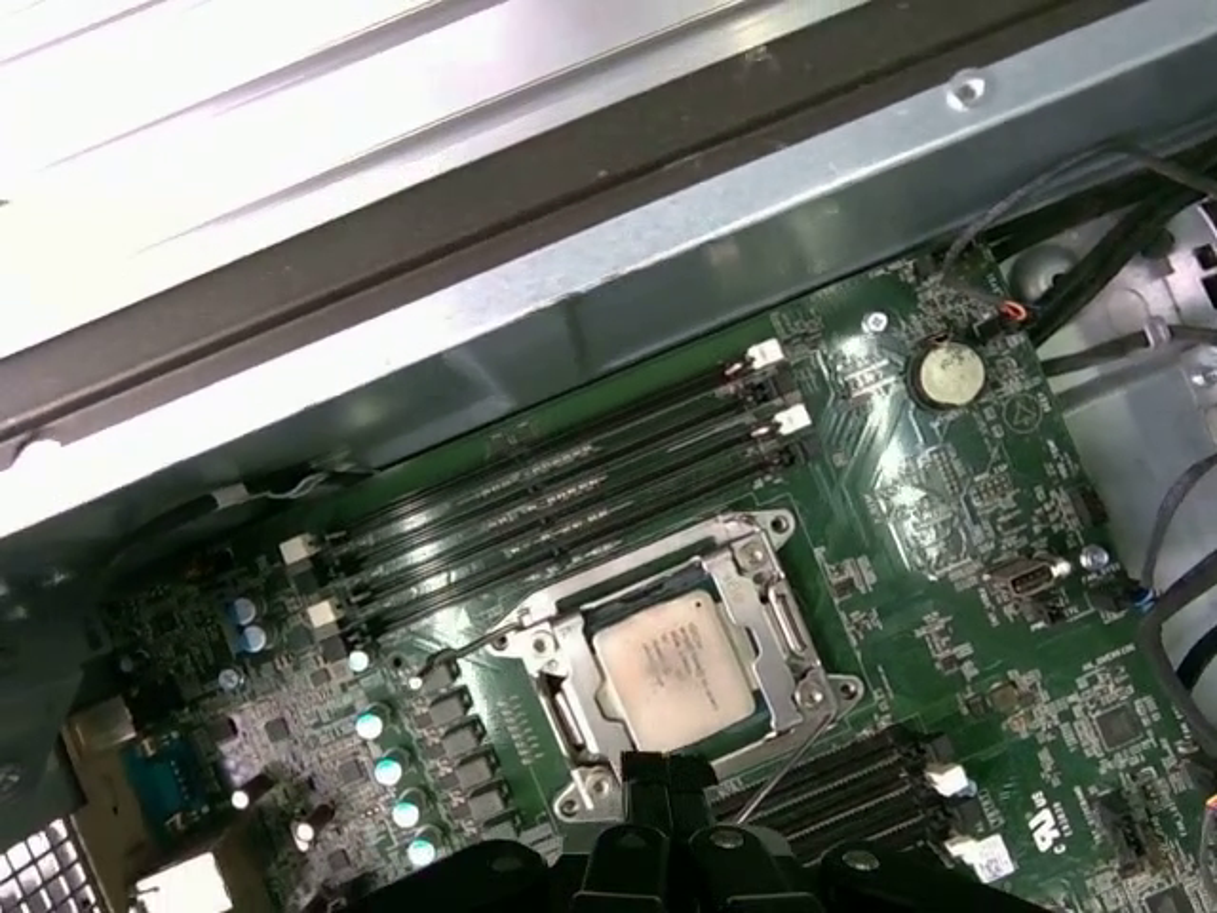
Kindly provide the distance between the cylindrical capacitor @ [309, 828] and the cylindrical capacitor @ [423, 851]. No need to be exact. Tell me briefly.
approx 3 centimetres
